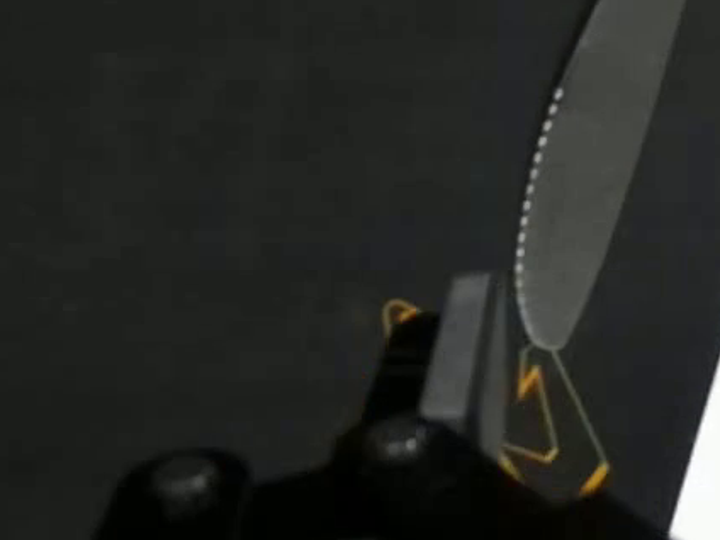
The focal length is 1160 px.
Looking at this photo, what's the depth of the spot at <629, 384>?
229 mm.
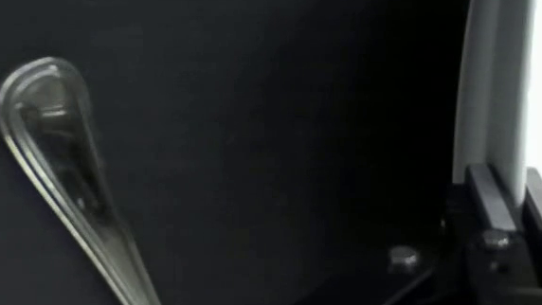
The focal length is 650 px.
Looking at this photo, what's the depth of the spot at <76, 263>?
144 mm.
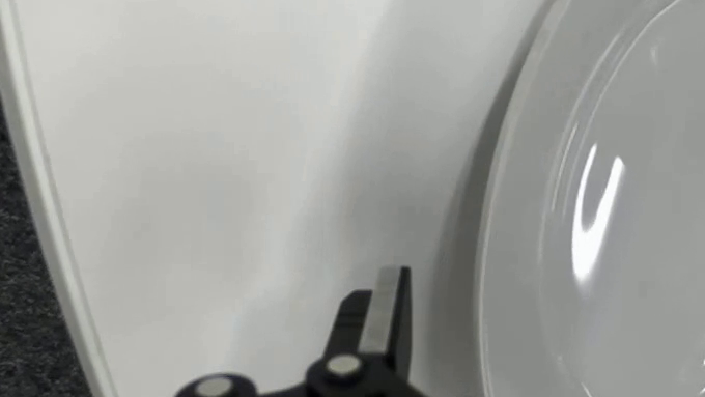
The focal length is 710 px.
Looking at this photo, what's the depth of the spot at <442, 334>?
199 mm.
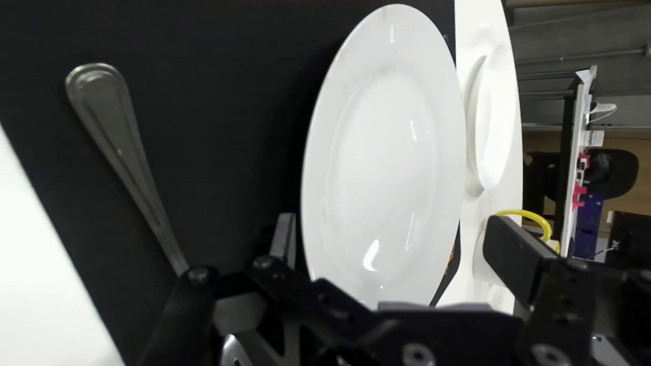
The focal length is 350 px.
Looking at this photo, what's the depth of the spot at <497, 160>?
528 mm.
